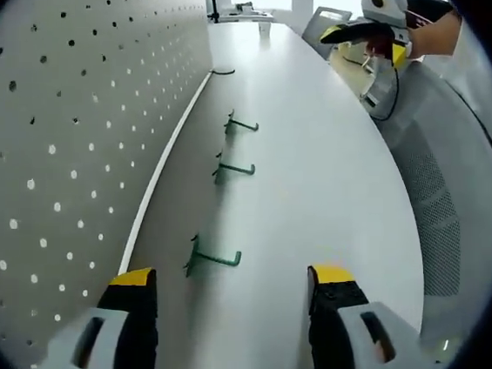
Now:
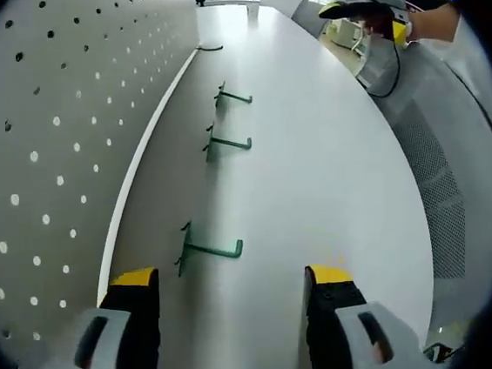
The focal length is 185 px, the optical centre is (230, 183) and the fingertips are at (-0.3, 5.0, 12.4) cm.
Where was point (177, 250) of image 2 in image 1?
[186, 257]
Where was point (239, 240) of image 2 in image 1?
[238, 252]
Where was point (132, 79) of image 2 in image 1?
[152, 107]
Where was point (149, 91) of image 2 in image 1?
[166, 119]
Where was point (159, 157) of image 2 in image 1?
[174, 179]
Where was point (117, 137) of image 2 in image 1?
[138, 160]
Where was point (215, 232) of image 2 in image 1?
[219, 244]
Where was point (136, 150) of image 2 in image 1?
[152, 175]
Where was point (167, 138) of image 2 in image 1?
[181, 165]
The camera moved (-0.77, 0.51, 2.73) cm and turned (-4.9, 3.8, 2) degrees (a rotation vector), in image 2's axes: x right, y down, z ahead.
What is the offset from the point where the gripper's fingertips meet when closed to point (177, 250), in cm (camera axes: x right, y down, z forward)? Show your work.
In image 1: (186, 257)
Lens distortion: small
Corrected for the turn = (186, 257) rotated by (4.9, -3.8, -2) degrees = (177, 242)
Disparity in y = 242 - 250 = -8 px, too small to triangulate
Depth by eye ≈ 13.2 cm
Right of the camera ≈ -4.1 cm
Down from the camera ≈ 5.1 cm
From the fingertips = (right, down, depth) - fingertips = (-4.1, 5.1, 13.2) - (-0.3, 5.0, 12.4) = (-3.8, 0.1, 0.8) cm
Would closing now pinch that exact spot? maybe
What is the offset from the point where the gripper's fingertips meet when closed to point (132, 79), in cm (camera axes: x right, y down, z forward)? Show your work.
In image 1: (152, 107)
Lens distortion: too large to triangulate
Depth by eye ≈ 14.0 cm
Right of the camera ≈ -9.5 cm
Down from the camera ≈ -10.2 cm
From the fingertips = (right, down, depth) - fingertips = (-9.5, -10.2, 14.0) - (-0.3, 5.0, 12.4) = (-9.2, -15.2, 1.6) cm
Would closing now pinch that exact spot? no
